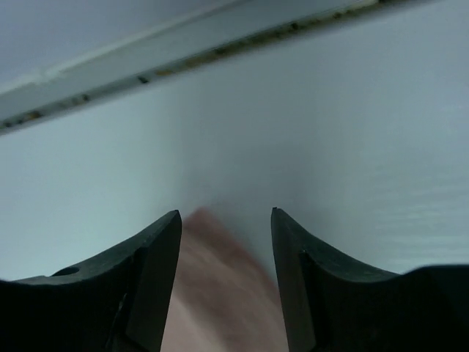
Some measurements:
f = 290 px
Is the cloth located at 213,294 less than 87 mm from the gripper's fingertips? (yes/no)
yes

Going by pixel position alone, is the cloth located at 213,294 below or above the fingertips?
below

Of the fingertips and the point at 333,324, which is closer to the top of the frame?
the fingertips

